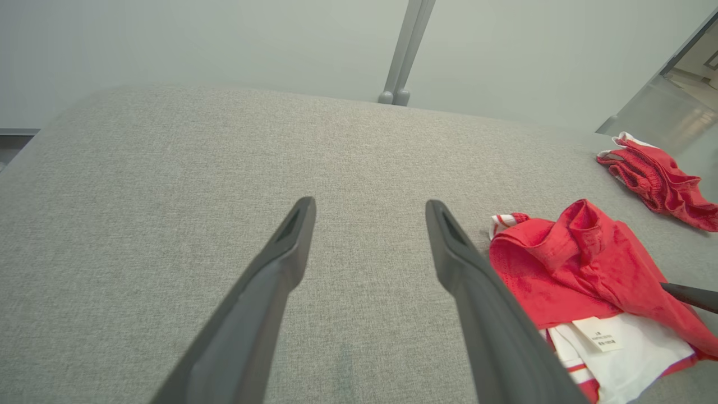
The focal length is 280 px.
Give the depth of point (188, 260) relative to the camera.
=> Maybe 21.4 centimeters.
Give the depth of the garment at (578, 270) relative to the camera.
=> Maybe 24.6 centimeters.
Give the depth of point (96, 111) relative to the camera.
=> Maybe 31.3 centimeters.
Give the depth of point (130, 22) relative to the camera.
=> Maybe 50.0 centimeters.
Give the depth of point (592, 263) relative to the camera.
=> Maybe 24.5 centimeters.
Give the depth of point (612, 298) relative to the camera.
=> Maybe 23.4 centimeters.
